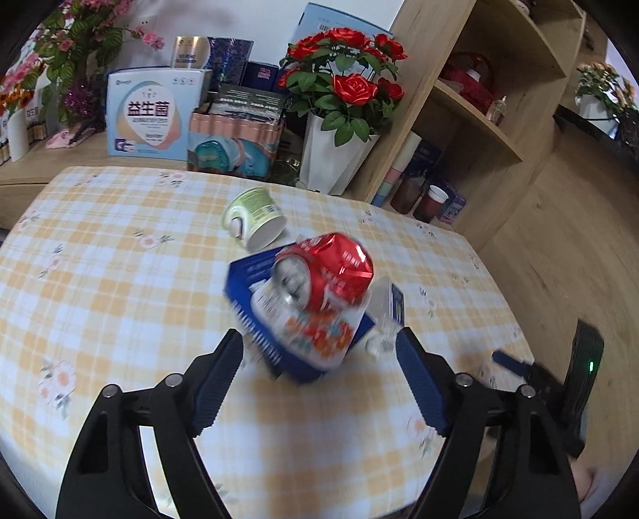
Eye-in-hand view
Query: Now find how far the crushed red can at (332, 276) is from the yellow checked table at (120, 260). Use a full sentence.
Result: The 3D distance between the yellow checked table at (120, 260) and the crushed red can at (332, 276) comes to 28.2 centimeters.
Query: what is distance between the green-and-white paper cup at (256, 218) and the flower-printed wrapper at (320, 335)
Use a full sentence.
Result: The flower-printed wrapper at (320, 335) lies at a distance from the green-and-white paper cup at (256, 218) of about 16.5 centimeters.
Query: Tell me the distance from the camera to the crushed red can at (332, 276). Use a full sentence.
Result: The photo places the crushed red can at (332, 276) at a depth of 23.5 centimeters.
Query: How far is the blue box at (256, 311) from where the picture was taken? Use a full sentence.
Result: Seen from the camera, the blue box at (256, 311) lies at a depth of 22.0 centimeters.
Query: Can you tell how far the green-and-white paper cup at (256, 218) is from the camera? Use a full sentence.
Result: In camera coordinates, the green-and-white paper cup at (256, 218) has a depth of 30.1 centimeters.
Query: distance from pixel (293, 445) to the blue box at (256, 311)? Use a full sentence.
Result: Measured point to point, pixel (293, 445) and the blue box at (256, 311) are 14.1 centimeters apart.
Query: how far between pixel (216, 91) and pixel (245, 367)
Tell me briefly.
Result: The estimated distance from pixel (245, 367) to pixel (216, 91) is 63.7 centimeters.
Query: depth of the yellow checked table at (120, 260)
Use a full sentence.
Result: The camera depth at the yellow checked table at (120, 260) is 25.4 centimeters.
